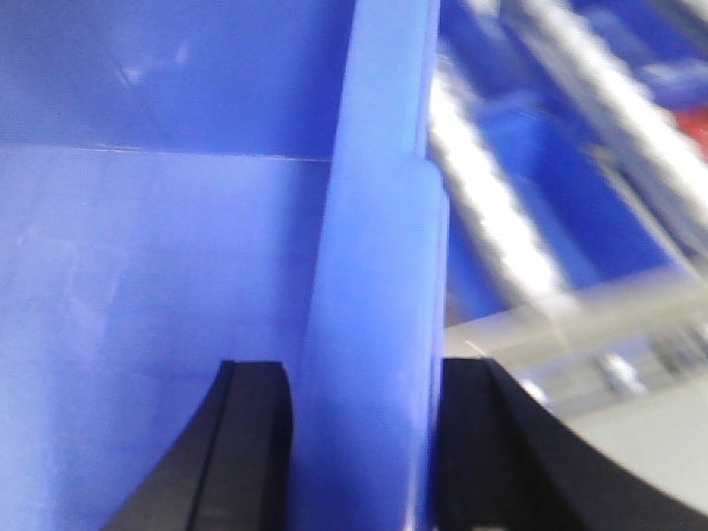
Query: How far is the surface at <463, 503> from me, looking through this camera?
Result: ~8.2 centimeters
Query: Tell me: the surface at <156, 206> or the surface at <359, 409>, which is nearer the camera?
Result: the surface at <359, 409>
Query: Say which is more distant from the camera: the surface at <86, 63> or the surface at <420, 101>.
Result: the surface at <86, 63>
